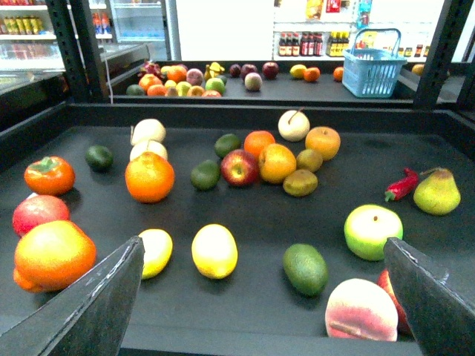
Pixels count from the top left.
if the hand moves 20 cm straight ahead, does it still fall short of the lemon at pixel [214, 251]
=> Yes.
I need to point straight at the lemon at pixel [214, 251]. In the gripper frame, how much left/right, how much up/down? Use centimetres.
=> 4.1 cm to the left / 23.1 cm down.
